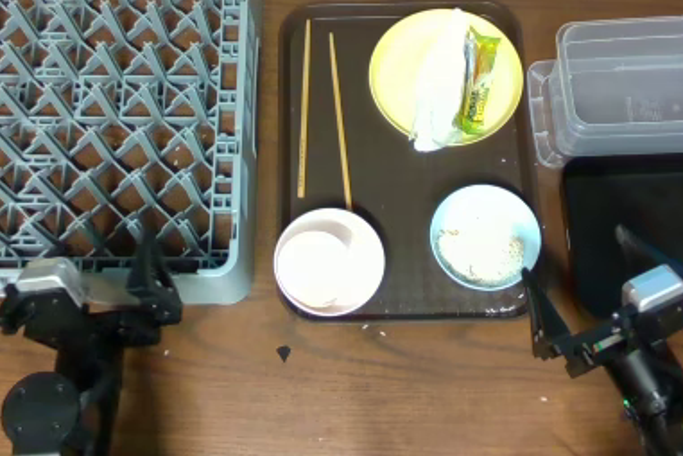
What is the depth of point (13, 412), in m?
0.587
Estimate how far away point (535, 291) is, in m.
0.715
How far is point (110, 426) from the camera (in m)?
0.672
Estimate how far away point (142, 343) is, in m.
0.725
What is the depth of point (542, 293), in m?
0.711
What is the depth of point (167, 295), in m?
0.727
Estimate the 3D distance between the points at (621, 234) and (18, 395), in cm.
52.6
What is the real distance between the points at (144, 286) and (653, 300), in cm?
45.3
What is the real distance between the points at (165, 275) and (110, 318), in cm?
7.3
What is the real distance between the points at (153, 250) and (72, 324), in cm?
9.2
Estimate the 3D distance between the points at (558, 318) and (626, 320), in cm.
5.5
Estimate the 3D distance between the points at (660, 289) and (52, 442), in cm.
51.7
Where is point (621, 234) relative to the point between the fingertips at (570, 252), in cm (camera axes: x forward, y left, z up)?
0.0, -4.6, 1.6
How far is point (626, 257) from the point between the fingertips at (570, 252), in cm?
5.4
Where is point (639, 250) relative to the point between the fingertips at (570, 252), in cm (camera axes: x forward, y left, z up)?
-1.9, -5.5, 0.3
